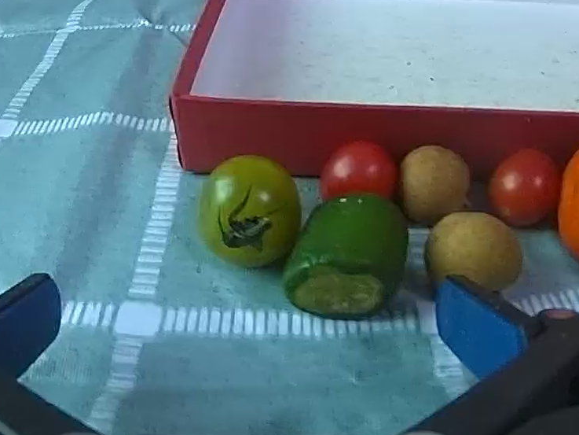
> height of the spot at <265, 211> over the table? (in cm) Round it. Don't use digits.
two centimetres
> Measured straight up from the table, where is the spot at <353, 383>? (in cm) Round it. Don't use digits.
zero centimetres
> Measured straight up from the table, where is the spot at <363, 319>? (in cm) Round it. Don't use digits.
zero centimetres
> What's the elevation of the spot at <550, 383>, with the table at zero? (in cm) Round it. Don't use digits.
seven centimetres
